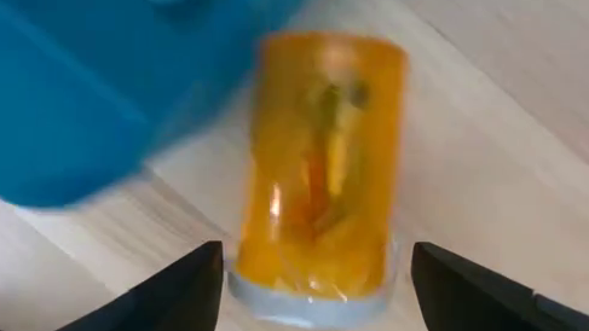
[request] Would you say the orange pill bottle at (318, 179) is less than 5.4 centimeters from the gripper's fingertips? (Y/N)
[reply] Y
